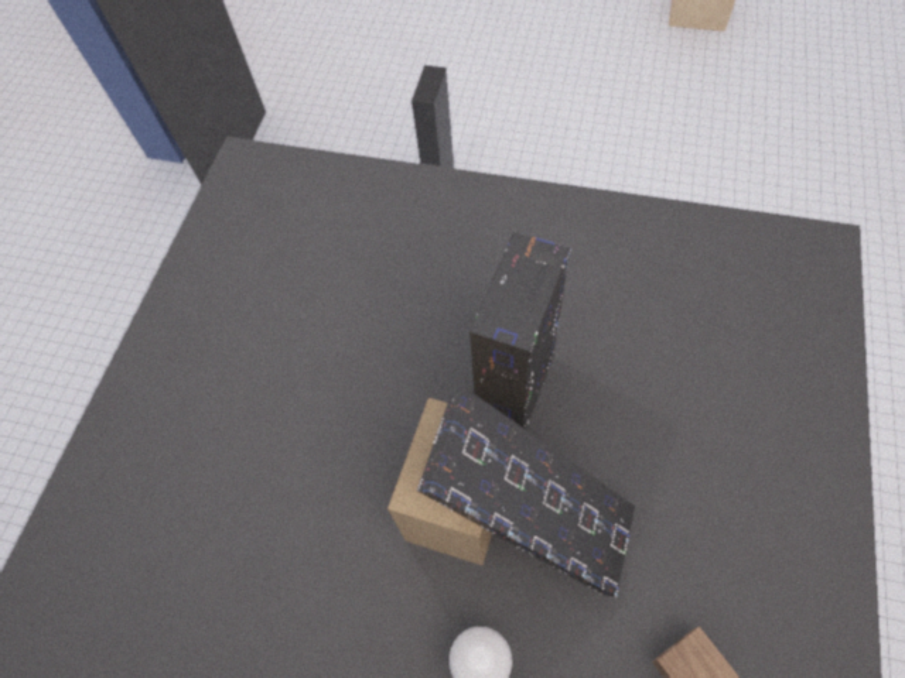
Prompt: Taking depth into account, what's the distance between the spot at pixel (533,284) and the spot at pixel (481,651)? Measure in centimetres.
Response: 32.7

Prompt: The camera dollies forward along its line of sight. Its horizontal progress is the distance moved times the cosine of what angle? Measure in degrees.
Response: 61

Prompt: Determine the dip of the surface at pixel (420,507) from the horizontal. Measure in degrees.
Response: 0

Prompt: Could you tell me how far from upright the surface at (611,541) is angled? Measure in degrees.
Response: 43

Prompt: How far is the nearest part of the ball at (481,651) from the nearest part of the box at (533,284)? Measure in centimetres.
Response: 19.8

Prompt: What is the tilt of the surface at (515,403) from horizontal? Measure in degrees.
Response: 90

